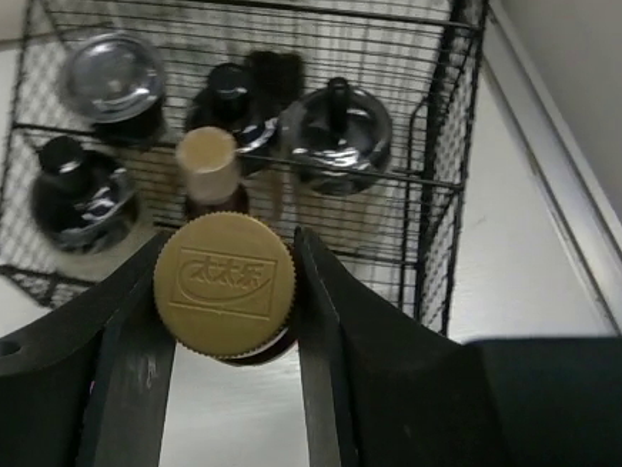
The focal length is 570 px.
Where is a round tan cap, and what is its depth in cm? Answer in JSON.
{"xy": [224, 267], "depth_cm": 10.9}
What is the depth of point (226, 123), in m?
0.32
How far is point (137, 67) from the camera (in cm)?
32.3
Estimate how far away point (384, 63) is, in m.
0.53
